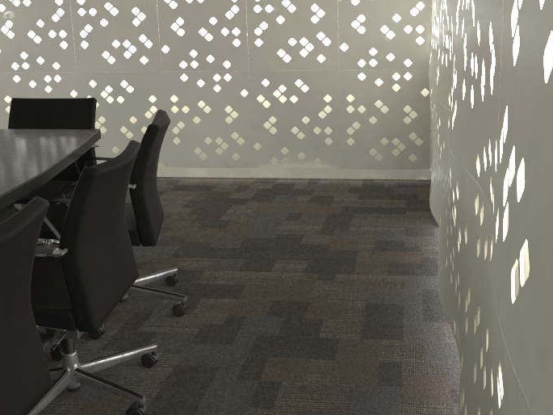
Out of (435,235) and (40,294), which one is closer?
(40,294)

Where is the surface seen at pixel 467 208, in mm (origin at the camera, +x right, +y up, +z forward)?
(449, -3, 1664)

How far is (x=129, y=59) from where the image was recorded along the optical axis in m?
4.82

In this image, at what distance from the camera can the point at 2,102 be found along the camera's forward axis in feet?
16.7

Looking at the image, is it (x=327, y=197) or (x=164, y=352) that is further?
(x=327, y=197)

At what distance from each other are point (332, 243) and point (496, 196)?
99.1 inches

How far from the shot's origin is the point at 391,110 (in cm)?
461

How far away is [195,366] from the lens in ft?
7.88

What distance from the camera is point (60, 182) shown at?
3.37 m

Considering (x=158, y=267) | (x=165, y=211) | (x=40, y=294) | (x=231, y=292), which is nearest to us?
(x=40, y=294)

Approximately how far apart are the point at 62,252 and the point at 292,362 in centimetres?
89

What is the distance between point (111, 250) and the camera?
6.83 ft

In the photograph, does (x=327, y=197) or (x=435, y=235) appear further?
(x=327, y=197)

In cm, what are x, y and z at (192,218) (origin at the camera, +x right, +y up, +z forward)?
(-47, -6, 411)

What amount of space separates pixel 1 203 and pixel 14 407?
2.20 ft

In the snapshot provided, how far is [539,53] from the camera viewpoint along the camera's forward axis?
720mm

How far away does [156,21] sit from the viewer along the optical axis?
474 cm

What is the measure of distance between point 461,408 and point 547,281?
3.48ft

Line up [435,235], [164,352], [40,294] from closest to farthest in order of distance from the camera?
[40,294]
[164,352]
[435,235]

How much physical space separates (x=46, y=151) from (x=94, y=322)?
92 centimetres

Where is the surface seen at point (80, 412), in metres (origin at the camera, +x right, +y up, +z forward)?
(-0.57, -0.60, 2.17)

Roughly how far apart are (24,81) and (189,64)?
118 cm

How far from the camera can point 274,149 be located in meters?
4.83
